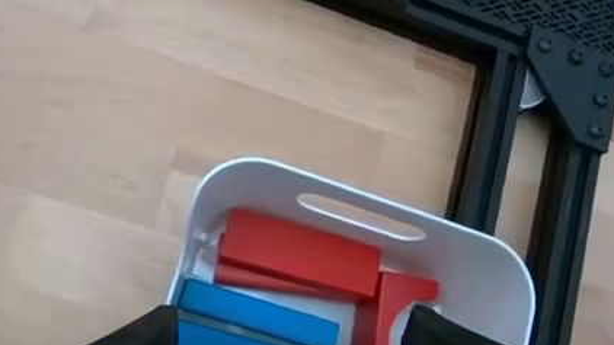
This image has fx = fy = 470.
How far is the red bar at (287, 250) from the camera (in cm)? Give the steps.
True span ≈ 7.6 cm
Edges: (224, 233), (377, 275)
Span in the image = √((377 − 224)² + (275 − 233)²) = 159 px
Depth = focal length × true span ÷ span in the image = 470 × 7.6 ÷ 159 = 22.5 cm
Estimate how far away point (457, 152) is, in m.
0.28
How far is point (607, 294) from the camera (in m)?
0.28
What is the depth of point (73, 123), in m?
0.25
